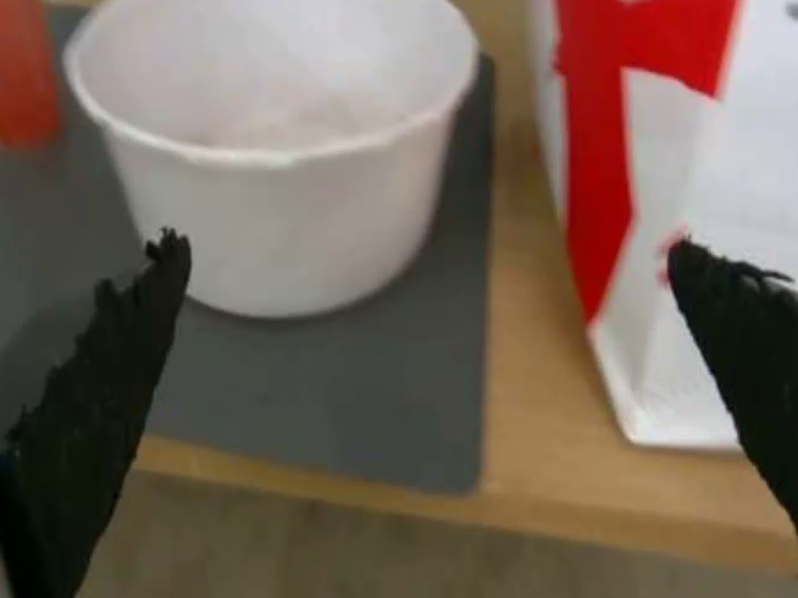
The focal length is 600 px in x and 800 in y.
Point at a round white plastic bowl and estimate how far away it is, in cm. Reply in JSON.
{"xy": [273, 97], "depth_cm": 46.8}
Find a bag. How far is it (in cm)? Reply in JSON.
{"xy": [749, 3], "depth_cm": 20.2}
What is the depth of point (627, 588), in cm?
114.8
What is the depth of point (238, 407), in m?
0.300
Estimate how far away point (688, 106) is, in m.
0.225
